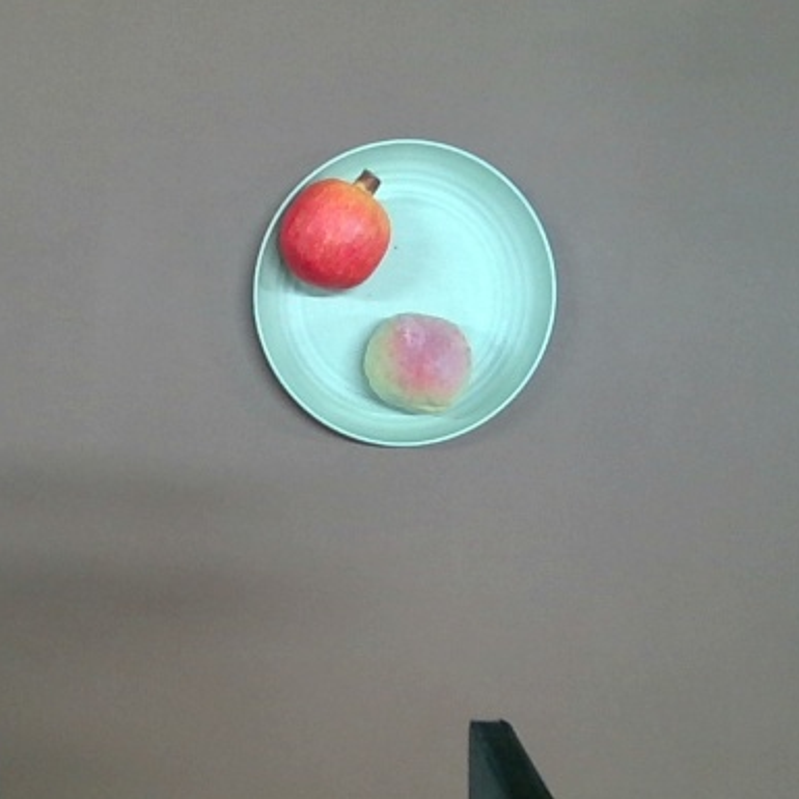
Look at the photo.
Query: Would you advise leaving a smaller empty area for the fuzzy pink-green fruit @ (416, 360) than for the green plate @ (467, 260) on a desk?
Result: Yes.
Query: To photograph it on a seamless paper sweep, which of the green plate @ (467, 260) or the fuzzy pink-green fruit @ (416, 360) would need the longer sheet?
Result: The green plate.
